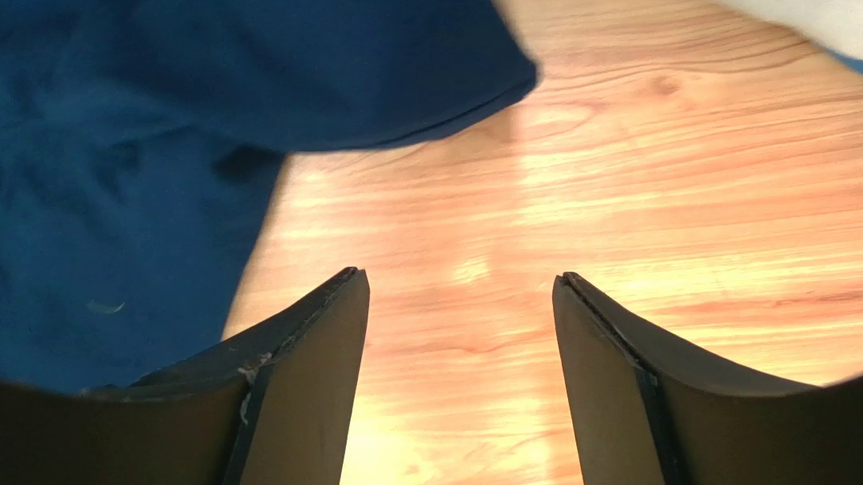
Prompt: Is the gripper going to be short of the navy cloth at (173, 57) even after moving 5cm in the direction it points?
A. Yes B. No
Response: A.

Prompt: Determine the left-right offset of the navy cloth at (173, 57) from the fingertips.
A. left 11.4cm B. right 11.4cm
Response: A.

